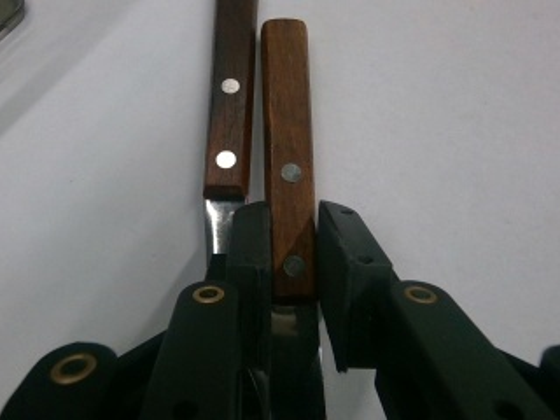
> What's the distance from my viewpoint to pixel (482, 126) in cm?
13 cm
> what is distance of pixel (504, 261) to the camera
Give it in cm.
12 cm
> Check: pixel (244, 259) nearer than 20 cm to camera?
yes
> If I drew a straight line from pixel (504, 261) to pixel (193, 326), how long would it be in cm?
10 cm
